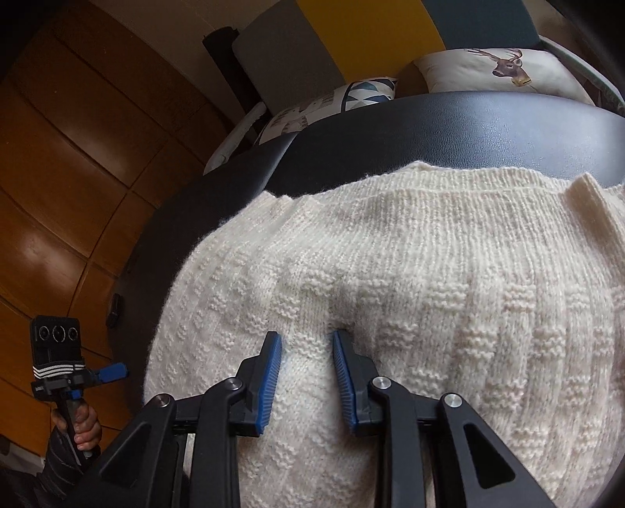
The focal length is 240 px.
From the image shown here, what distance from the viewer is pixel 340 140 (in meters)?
0.273

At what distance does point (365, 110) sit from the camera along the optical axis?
0.285m

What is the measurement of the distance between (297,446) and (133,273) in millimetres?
760

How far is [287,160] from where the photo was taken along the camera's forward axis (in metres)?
0.323

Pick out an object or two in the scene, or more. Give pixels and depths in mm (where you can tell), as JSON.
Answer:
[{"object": "cream knitted sweater", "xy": [410, 281], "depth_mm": 99}, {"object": "chair", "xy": [351, 35]}, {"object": "black padded worktop", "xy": [468, 125], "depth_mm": 167}]

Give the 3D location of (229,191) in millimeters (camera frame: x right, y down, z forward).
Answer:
(-138, -143, 395)

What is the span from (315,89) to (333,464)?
3.187ft

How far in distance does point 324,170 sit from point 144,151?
1132mm

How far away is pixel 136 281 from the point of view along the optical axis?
1.782ft

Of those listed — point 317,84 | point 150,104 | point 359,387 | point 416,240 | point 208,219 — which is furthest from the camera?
point 150,104

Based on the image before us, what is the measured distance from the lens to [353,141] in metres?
0.256

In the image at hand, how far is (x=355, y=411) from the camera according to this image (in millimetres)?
65

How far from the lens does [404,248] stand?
0.369 ft

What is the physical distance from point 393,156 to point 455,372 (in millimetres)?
202

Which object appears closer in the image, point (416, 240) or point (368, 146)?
point (416, 240)

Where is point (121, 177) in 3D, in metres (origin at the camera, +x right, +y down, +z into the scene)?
(-0.860, -0.437, 0.806)

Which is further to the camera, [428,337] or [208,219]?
[208,219]

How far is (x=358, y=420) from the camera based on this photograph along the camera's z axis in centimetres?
6.1
